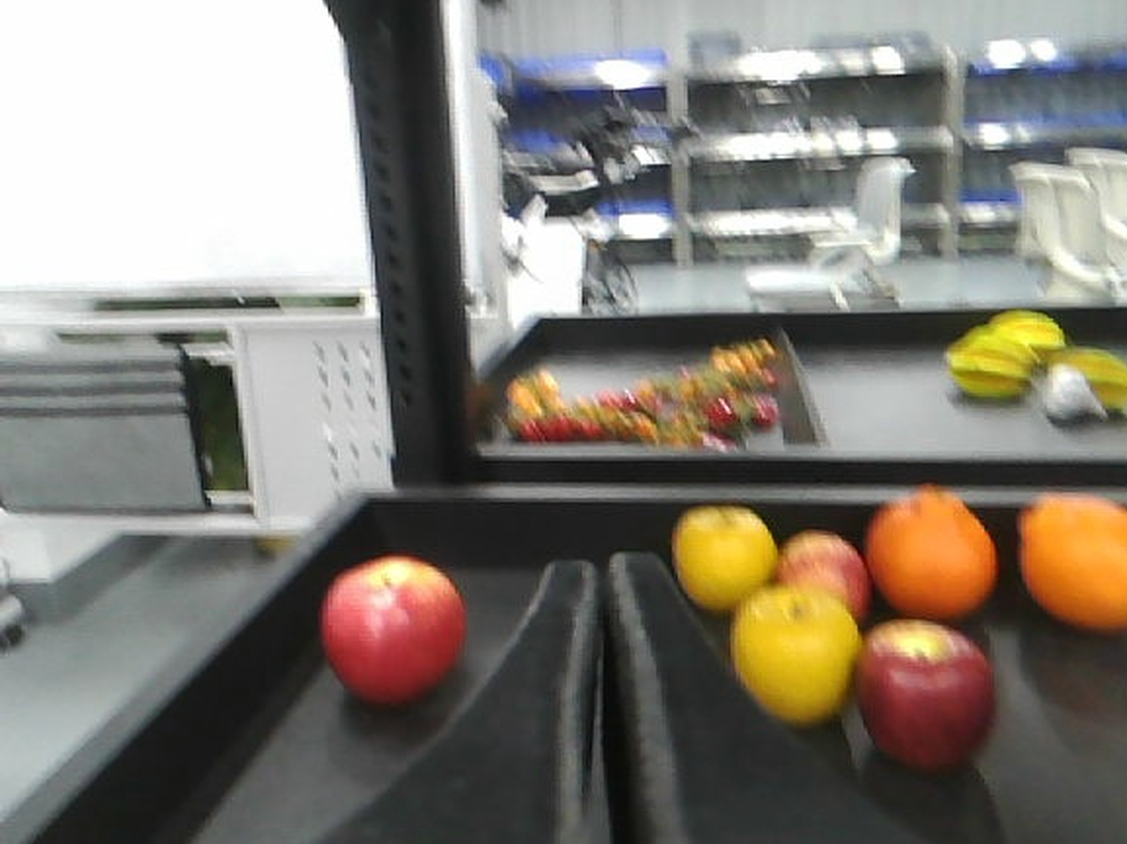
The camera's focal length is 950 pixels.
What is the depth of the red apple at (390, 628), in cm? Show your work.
Physical span ≈ 9.3 cm
Endpoints: (328, 660), (458, 595)
Span in the image = √((458 − 328)² + (660 − 595)²) = 145 px
Depth = focal length × physical span ÷ span in the image = 950 × 9.3 ÷ 145 = 60.9 cm
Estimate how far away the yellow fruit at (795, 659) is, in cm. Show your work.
Physical span ≈ 8.7 cm
Endpoints: (795, 587), (795, 723)
Span in the image = 723 − 587 = 136 px
Depth = focal length × physical span ÷ span in the image = 950 × 8.7 ÷ 136 = 60.8 cm
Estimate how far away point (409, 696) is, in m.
0.65
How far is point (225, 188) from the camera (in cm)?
164.4
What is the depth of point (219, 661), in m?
0.61
